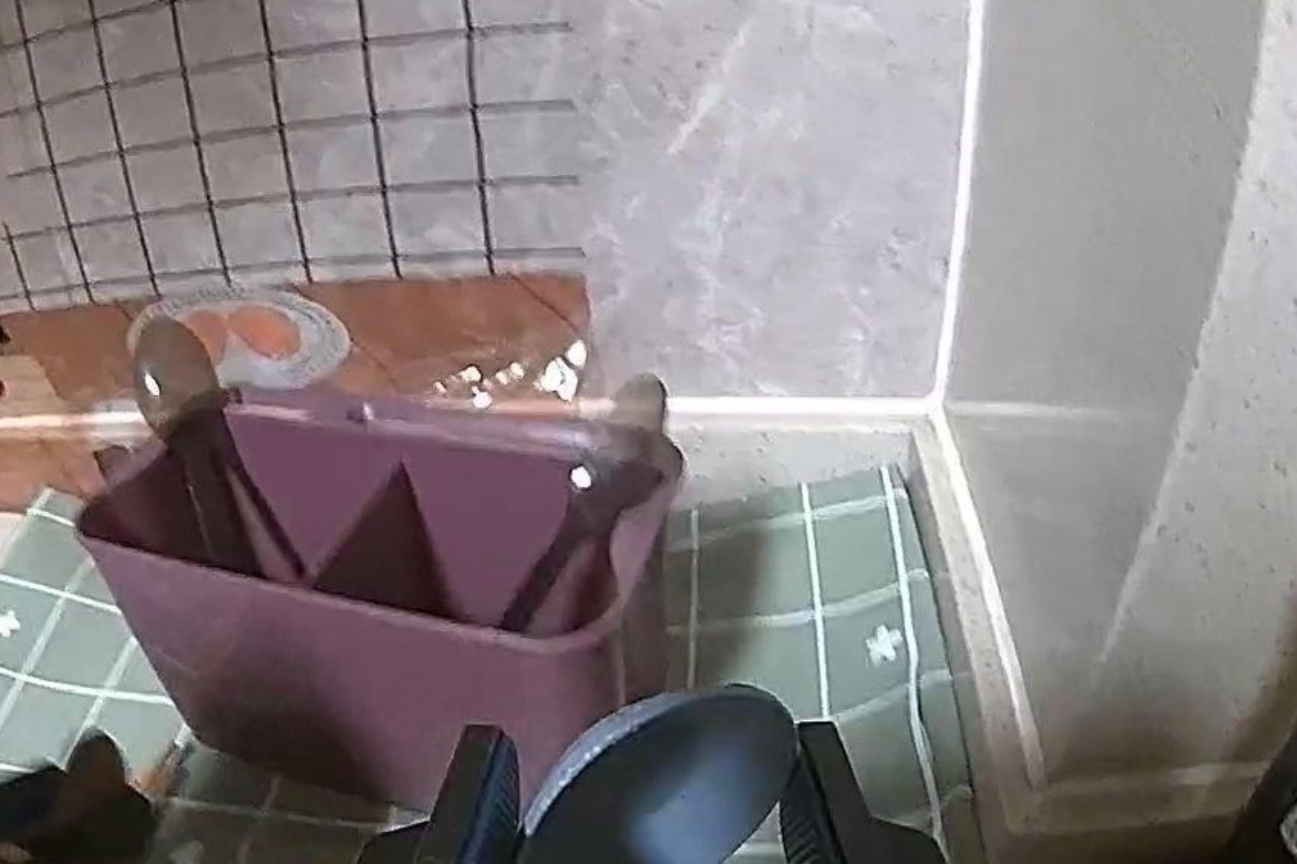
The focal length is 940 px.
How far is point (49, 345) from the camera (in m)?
0.403
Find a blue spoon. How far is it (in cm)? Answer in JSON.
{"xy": [651, 803], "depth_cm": 11.3}
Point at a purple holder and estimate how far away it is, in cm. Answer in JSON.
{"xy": [352, 679], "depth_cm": 26.3}
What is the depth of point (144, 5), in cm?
30.1
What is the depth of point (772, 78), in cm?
31.7
